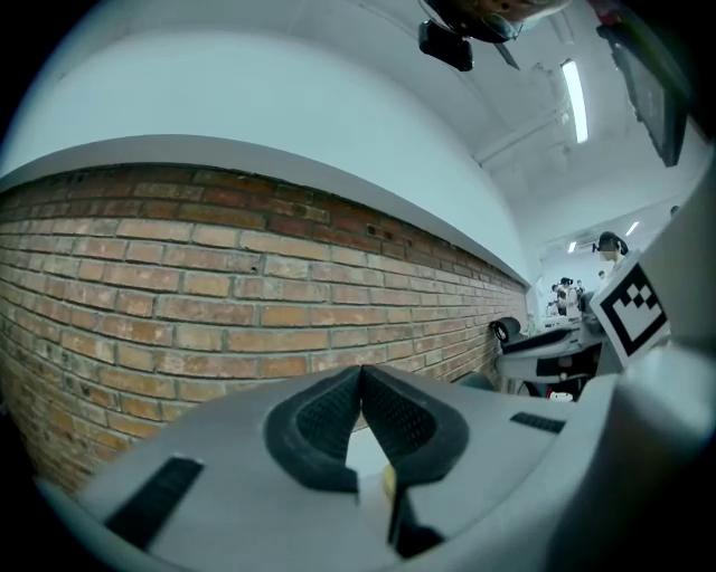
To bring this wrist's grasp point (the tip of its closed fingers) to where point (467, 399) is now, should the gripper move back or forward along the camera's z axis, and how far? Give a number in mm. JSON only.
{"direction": "back", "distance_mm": 50}

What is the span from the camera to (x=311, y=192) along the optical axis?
1.513 feet

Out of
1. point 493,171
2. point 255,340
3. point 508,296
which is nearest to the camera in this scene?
point 255,340

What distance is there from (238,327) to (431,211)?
2.137 ft

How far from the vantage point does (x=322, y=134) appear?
352 mm

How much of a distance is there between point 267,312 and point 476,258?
1.209 metres

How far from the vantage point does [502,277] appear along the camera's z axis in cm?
133.2

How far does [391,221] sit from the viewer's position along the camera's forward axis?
24.06 inches

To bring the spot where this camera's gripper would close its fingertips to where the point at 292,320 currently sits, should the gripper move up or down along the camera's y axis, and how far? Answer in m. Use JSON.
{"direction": "down", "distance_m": 0.028}

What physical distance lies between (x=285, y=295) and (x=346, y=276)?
17.2 cm

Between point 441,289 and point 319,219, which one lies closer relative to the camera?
point 319,219

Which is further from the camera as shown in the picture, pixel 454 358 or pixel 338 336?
pixel 454 358

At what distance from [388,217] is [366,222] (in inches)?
4.68

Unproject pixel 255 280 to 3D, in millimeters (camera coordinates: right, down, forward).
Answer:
(-233, -10, 348)

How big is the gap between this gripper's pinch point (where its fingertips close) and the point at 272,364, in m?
0.320

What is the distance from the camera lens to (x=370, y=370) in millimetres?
99

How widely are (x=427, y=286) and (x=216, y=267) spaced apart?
68.7 centimetres

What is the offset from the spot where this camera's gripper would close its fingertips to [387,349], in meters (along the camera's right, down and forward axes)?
(0.080, 0.142, 0.383)

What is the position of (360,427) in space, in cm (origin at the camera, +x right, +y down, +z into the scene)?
(0.5, 40.1, 39.2)

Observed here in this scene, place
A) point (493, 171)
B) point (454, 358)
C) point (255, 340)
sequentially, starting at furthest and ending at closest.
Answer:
point (493, 171) > point (454, 358) > point (255, 340)

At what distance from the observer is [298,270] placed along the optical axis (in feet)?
1.323

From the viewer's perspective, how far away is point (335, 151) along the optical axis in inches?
14.17

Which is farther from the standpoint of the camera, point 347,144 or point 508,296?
point 508,296

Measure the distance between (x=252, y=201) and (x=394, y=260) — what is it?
18.55 inches

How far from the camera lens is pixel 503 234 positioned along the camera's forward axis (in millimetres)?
1241

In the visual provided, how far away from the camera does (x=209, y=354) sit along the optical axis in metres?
0.266

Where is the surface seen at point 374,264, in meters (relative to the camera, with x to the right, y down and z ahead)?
(0.049, -0.067, 0.530)
